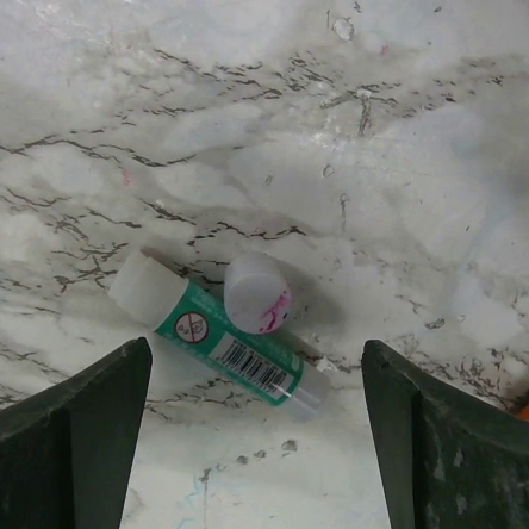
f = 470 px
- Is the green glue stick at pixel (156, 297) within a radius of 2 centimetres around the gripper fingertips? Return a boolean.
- false
